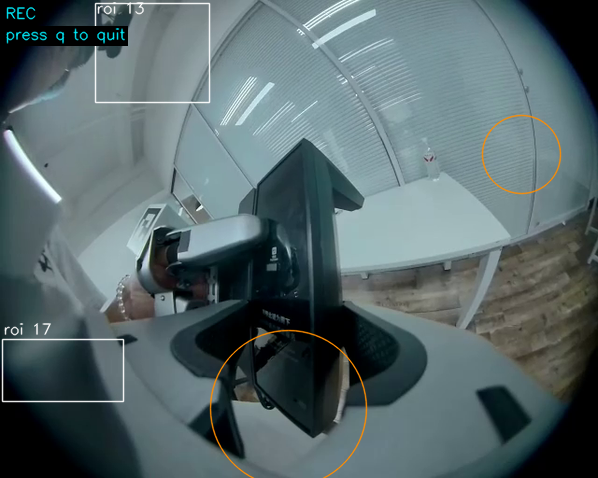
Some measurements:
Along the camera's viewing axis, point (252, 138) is 37.9 inches out.
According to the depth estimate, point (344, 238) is 26.8 inches from the camera.
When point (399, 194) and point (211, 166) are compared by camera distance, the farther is point (211, 166).
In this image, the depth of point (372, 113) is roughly 22.5 inches.
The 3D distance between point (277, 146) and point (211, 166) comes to 34.5 inches.
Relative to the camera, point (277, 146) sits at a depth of 37.1 inches.
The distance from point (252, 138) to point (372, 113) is 34.1 inches.
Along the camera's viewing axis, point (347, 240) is 25.9 inches out.
